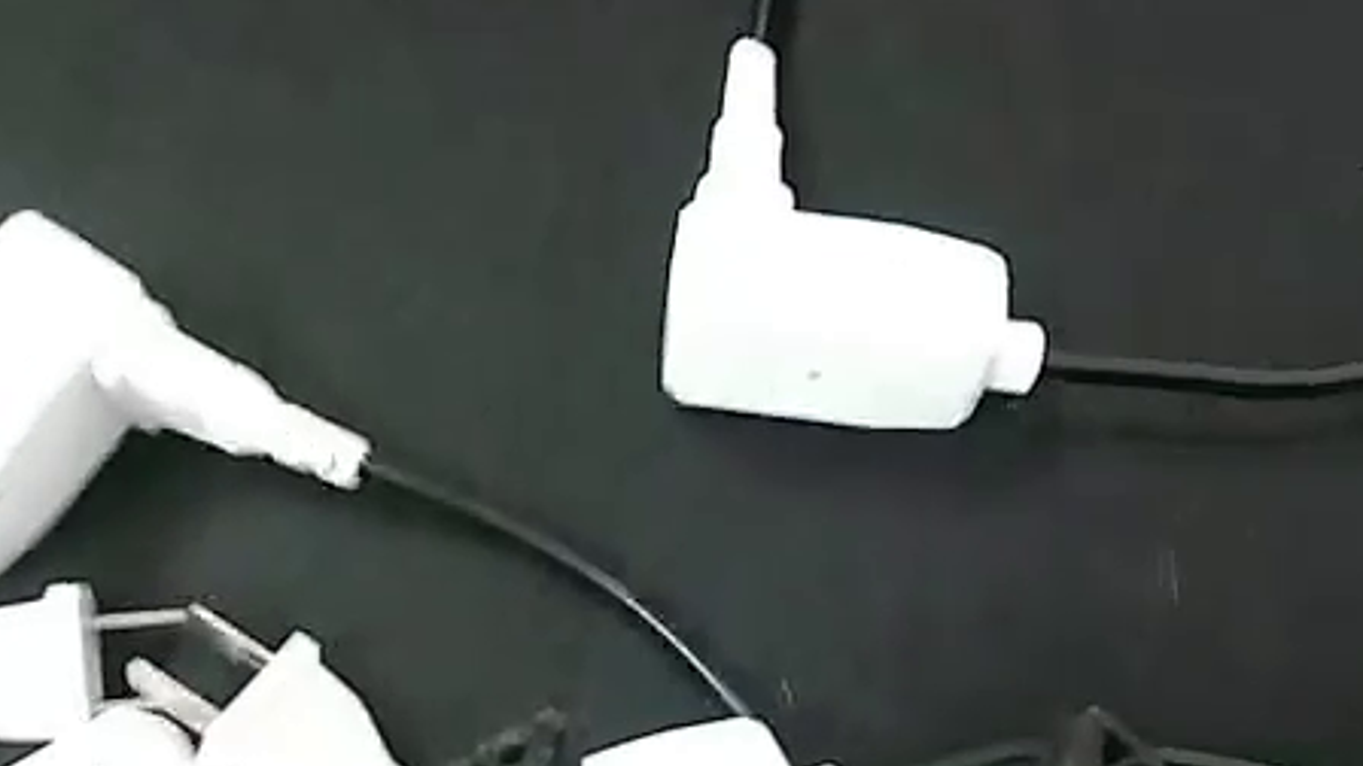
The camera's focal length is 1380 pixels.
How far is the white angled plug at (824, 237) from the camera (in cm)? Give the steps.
True size ≈ 4.9 cm
Endpoints: (679, 217), (1004, 262)
Apparent size = sqrt((1004 - 679)^2 + (262 - 217)^2) = 328 px
Distance = focal length * true size / apparent size = 1380 * 4.9 / 328 = 20.6 cm
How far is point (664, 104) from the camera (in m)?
0.239
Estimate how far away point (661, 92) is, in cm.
23.9
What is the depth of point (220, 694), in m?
0.213
